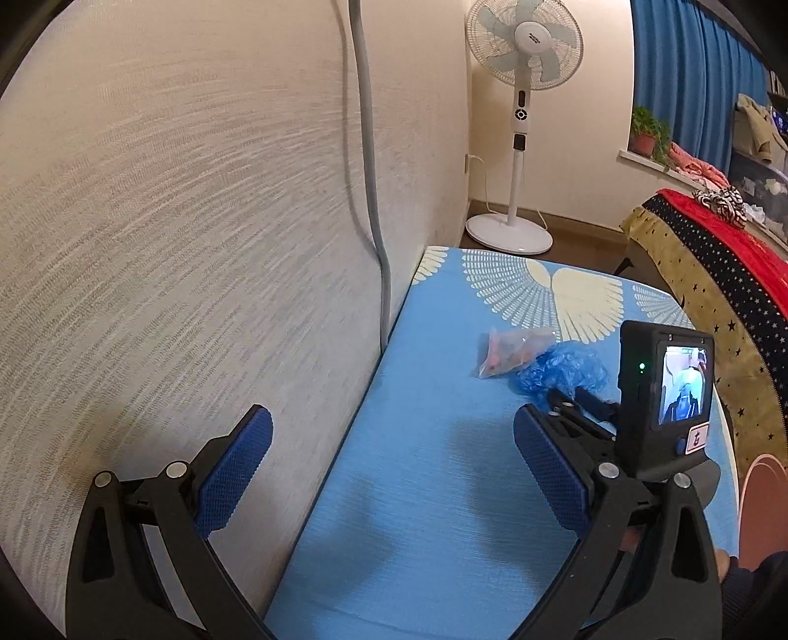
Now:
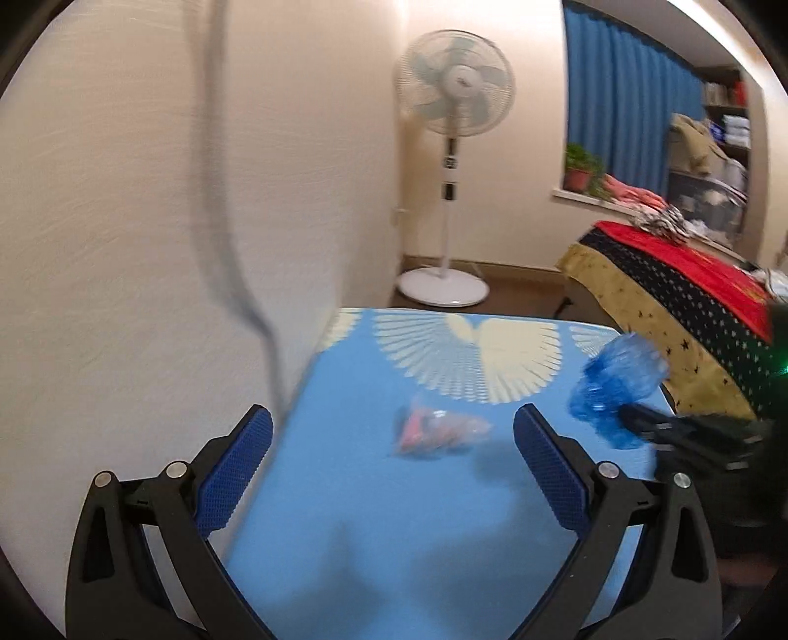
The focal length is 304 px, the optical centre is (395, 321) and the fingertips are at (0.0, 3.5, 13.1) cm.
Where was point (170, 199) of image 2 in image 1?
[323, 143]
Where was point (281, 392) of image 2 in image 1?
[387, 319]
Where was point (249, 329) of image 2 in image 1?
[374, 262]
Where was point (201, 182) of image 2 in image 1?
[344, 130]
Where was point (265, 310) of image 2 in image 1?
[383, 246]
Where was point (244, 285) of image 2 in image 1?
[371, 221]
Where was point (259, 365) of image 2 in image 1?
[378, 294]
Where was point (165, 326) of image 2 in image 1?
[319, 254]
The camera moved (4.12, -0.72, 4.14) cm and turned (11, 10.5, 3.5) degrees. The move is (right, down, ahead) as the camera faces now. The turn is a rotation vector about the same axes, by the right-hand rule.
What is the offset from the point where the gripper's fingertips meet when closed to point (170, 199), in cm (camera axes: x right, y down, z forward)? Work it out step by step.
Same point in image 1: (323, 143)
Lens distortion: too large to triangulate
Depth by eye ≈ 11.4 cm
Right of the camera ≈ -11.5 cm
Down from the camera ≈ -6.2 cm
From the fingertips = (right, down, depth) - fingertips = (-11.5, -6.2, 11.4) - (0.0, 3.5, 13.1) = (-11.5, -9.7, -1.7) cm
Between the fingers? no
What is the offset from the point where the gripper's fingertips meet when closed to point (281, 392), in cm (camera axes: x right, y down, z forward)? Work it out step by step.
Same point in image 1: (387, 319)
Lens distortion: too large to triangulate
Depth by eye ≈ 27.1 cm
Right of the camera ≈ -10.9 cm
Down from the camera ≈ 6.8 cm
From the fingertips = (right, down, depth) - fingertips = (-10.9, 6.8, 27.1) - (0.0, 3.5, 13.1) = (-10.9, 3.3, 14.0) cm
Between the fingers? no
